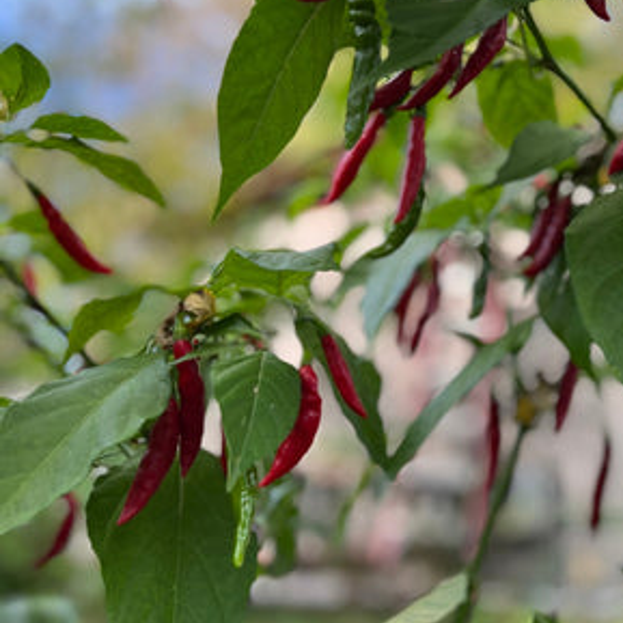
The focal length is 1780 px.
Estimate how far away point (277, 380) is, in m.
0.524
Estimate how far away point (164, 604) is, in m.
0.541
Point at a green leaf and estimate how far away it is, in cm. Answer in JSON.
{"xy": [173, 596], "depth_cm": 54.2}
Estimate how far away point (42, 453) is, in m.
0.507
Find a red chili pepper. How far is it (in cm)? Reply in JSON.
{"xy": [188, 404], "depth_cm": 54.8}
